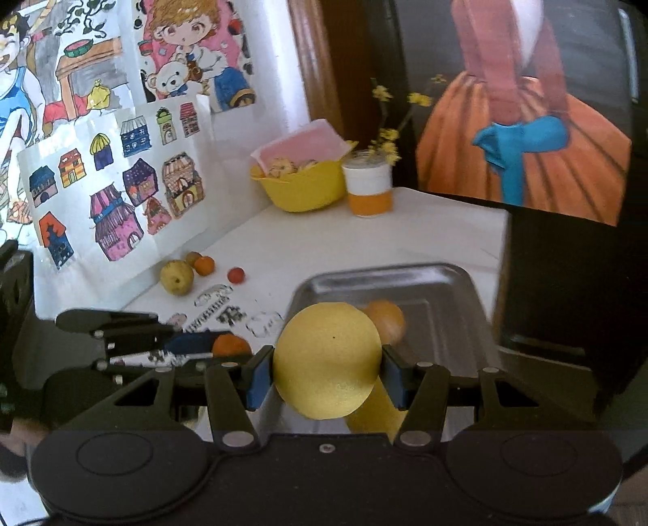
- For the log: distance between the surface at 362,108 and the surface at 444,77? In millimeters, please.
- 229 mm
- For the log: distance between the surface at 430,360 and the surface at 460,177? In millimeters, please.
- 647 mm
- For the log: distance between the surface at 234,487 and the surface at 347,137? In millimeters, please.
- 687 mm
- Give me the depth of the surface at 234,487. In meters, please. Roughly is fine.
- 0.04 m
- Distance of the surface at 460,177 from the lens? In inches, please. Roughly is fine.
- 29 in
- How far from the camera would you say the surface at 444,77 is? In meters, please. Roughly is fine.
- 0.59 m
